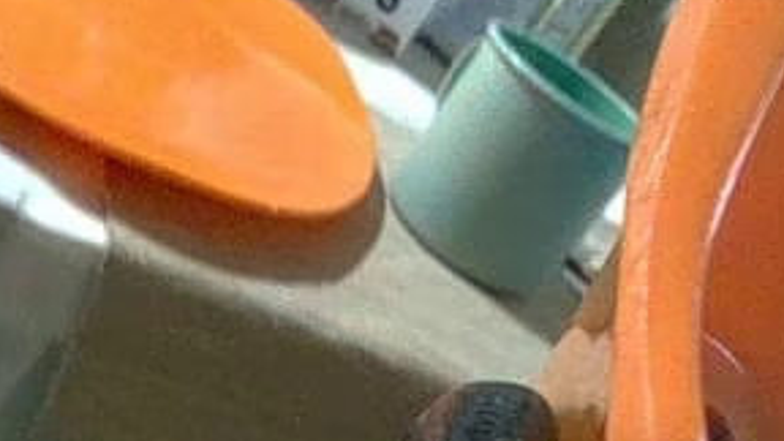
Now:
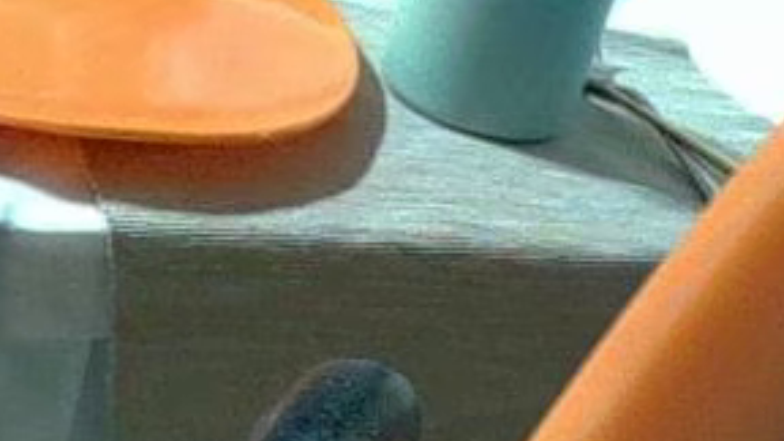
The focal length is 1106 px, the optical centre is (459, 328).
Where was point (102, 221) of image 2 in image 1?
[104, 237]
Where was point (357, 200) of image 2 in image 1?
[338, 295]
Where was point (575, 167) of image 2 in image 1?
[533, 328]
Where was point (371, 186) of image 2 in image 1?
[353, 287]
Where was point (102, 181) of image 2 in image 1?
[116, 200]
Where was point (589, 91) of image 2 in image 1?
[566, 264]
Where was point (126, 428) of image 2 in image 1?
[47, 433]
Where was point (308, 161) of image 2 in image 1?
[305, 246]
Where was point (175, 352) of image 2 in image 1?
[122, 377]
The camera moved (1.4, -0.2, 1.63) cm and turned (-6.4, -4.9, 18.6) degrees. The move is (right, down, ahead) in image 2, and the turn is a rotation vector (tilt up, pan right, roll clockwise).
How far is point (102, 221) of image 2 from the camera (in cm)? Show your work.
Same point in image 1: (104, 237)
Lens distortion: small
Corrected for the turn = (104, 237) rotated by (6.4, 4.9, -18.6) degrees = (172, 219)
Shift in x = 172 - 102 = 70 px
Pixels from centre = 172 - 459 = -287 px
Depth = (focal length * move right - pixels from centre * move ahead) / shift = (1106 * 1.4 - (-287) * 1.63) / 70 = (1548.4 - (-467.81)) / 70 = 2016.21 / 70 = 28.8 cm
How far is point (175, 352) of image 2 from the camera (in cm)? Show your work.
Same point in image 1: (122, 377)
Lens distortion: small
Corrected for the turn = (122, 377) rotated by (6.4, 4.9, -18.6) degrees = (235, 343)
Shift in x = 235 - 175 = 60 px
Pixels from centre = 235 - 459 = -224 px
Depth = (focal length * move right - pixels from centre * move ahead) / shift = (1106 * 1.4 - (-224) * 1.63) / 60 = (1548.4 - (-365.12)) / 60 = 1913.52 / 60 = 31.9 cm
